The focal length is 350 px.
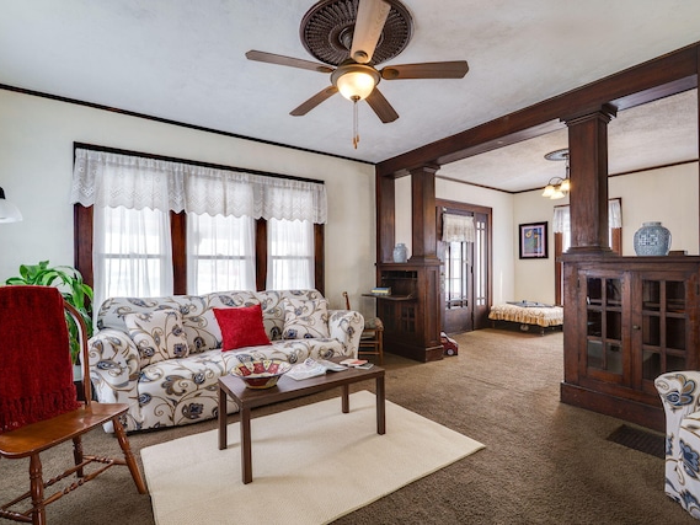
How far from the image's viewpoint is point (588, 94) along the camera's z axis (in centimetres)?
292

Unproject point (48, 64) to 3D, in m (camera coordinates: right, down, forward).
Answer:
(-2.24, -1.47, 2.50)

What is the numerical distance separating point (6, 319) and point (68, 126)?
2.24m

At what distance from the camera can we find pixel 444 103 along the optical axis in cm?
322

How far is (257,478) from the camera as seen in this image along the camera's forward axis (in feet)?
6.24

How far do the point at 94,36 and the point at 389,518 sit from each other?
3.29 m

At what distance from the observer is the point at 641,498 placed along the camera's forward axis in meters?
1.80

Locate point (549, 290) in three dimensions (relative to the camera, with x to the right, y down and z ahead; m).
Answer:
(3.76, 0.54, 6.75)

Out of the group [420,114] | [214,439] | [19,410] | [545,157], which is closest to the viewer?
[19,410]

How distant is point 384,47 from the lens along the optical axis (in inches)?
88.2

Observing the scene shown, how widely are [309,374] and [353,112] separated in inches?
95.8

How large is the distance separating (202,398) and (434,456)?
170cm

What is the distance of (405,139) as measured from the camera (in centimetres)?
413

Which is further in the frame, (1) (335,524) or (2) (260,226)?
(2) (260,226)

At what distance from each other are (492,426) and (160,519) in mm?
2159

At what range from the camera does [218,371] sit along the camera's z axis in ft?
8.77

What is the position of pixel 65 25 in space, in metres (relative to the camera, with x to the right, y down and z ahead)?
(-1.76, -1.47, 2.09)

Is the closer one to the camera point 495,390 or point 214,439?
point 214,439

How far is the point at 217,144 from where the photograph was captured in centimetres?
381

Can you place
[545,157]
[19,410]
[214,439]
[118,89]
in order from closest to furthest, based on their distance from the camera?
[19,410]
[214,439]
[118,89]
[545,157]

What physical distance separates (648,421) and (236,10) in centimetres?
383

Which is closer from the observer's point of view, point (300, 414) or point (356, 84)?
point (356, 84)

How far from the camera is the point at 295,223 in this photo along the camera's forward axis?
14.3ft
